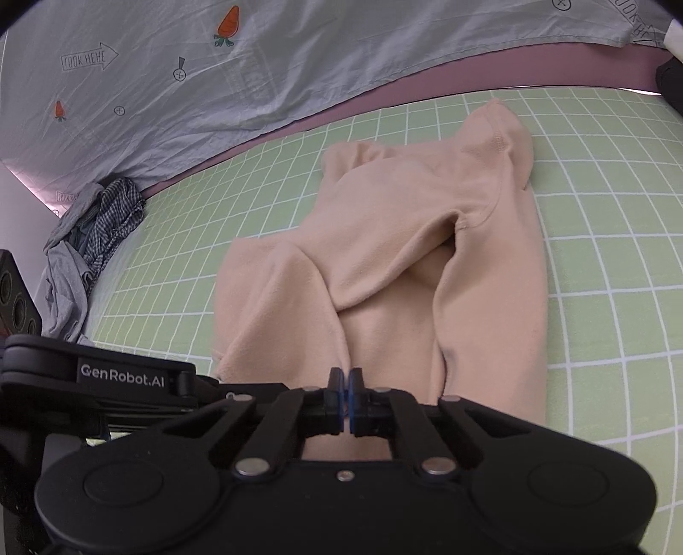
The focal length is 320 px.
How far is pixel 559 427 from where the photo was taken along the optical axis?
0.432 ft

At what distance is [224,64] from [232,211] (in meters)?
0.240

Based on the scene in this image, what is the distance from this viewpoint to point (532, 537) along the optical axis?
33 mm

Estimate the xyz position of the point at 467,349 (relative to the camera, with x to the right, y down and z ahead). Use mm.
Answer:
(58, 26, 147)

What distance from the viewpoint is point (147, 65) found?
0.347m

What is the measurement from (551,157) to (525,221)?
0.375 ft

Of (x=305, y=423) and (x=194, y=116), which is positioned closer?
(x=305, y=423)

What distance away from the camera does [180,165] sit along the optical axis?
21.26 inches

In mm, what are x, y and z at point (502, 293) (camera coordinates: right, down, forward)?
(83, -2, 158)

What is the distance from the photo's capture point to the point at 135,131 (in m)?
0.487

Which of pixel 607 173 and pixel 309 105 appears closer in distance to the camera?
pixel 607 173

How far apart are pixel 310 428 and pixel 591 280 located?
19.1 cm

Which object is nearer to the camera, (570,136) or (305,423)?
(305,423)

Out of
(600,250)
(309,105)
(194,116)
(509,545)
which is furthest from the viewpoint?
(194,116)

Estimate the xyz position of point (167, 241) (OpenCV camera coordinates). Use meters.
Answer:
(-0.275, -0.085, 0.424)

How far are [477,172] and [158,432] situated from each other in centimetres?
24.8

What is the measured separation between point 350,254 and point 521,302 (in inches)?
4.26

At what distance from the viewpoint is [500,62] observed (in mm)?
294

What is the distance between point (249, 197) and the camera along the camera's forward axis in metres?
0.382

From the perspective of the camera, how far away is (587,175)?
20.2 cm

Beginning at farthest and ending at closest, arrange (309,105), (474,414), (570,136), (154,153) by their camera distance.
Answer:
(154,153) → (309,105) → (570,136) → (474,414)

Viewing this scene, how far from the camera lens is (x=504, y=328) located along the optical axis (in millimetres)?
147

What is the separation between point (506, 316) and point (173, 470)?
0.156 m
